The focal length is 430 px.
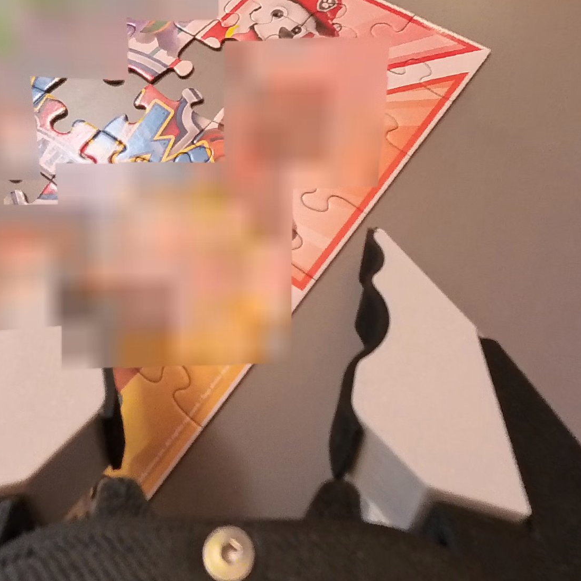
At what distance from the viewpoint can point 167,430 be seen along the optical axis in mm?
146

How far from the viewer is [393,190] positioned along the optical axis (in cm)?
17.5

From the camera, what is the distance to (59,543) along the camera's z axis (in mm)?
49

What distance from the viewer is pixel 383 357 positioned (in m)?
0.086

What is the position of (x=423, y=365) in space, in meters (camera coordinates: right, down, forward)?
(0.024, 0.014, 0.085)

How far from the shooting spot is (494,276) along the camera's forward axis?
16.7 centimetres

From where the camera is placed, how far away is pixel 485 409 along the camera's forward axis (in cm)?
7.9

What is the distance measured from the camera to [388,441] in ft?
0.235

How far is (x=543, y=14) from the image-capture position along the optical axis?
0.661 feet

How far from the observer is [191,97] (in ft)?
0.603

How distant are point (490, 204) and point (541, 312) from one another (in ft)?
0.142

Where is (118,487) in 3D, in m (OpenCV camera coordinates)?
(-0.024, 0.027, 0.059)

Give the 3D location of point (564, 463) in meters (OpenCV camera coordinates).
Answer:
(0.040, 0.025, 0.072)
